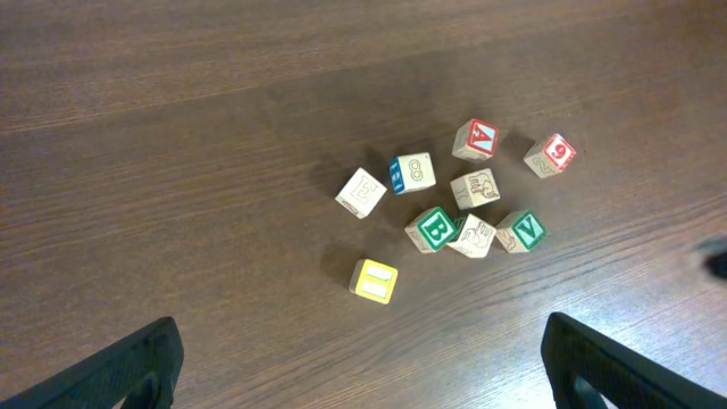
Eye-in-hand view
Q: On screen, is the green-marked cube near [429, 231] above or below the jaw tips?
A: above
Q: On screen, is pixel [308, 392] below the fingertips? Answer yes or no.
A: yes
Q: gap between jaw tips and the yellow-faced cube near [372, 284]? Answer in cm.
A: 21.2 centimeters
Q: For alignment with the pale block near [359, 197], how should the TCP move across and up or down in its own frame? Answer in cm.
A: 0.4 centimeters left, then 6.0 centimeters down
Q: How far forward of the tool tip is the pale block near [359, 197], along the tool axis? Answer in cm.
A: 21.6 centimeters
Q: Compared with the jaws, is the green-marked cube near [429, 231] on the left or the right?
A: right
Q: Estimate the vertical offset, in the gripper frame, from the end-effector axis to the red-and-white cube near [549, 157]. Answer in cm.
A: 4.6 centimeters down
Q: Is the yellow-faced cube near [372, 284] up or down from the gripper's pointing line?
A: down
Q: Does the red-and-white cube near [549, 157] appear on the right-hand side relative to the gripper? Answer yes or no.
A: yes
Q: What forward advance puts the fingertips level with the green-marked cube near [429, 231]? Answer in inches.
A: 8.3 inches
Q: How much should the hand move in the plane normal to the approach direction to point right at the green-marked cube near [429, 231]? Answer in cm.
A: 5.7 centimeters right, then 9.1 centimeters down
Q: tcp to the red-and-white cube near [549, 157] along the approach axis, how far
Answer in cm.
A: 28.1 centimeters
